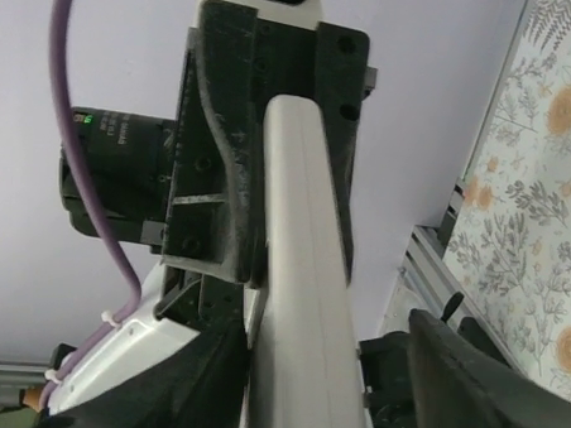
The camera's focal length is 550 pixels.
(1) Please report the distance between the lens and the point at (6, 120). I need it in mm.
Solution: 663 millimeters
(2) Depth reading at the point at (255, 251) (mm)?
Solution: 135 millimeters
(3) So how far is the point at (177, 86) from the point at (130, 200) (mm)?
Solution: 411 millimeters
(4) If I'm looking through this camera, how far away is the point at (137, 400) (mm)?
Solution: 86 millimeters
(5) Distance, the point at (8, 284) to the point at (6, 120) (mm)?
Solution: 224 millimeters
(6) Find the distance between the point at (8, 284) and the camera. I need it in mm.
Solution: 749 millimeters
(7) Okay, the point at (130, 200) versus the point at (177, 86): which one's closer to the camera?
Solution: the point at (130, 200)
